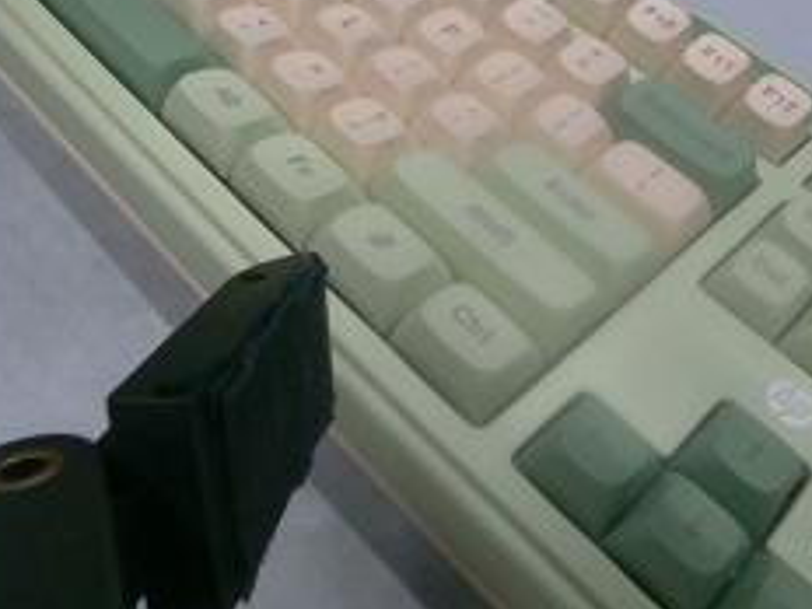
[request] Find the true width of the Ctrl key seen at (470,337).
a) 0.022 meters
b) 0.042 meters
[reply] a)
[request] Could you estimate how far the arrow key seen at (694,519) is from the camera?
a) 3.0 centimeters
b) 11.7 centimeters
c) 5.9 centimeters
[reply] b)
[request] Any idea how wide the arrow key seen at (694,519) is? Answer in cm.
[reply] 1.7 centimeters
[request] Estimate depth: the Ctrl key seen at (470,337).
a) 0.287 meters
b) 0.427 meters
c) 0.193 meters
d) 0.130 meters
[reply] d)
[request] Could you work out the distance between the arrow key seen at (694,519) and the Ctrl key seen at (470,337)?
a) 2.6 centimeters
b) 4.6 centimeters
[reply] b)
